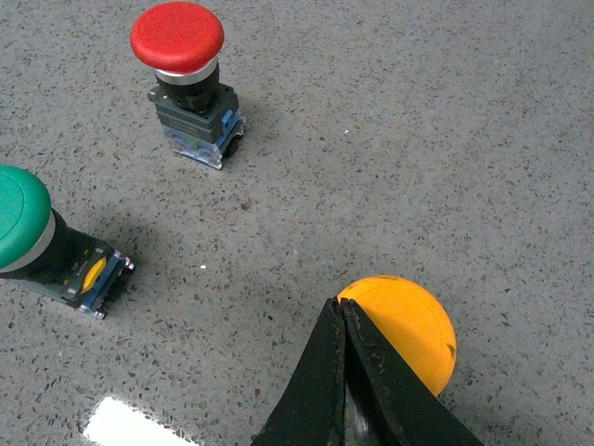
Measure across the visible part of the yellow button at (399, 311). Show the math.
Real size ≈ 3.5 cm
Edges: (365, 278), (454, 366)
Size in the image = √((454 - 365)² + (366 - 278)²) = 125 px
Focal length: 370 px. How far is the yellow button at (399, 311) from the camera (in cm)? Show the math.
Depth = focal length · real size / size in the image = 370 · 3.5 / 125 = 10.4 cm
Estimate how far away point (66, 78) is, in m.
0.243
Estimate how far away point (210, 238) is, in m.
0.201
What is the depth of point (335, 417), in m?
0.061
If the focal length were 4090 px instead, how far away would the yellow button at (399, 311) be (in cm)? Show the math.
Depth = focal length · real size / size in the image = 4090 · 3.5 / 125 = 114.5 cm
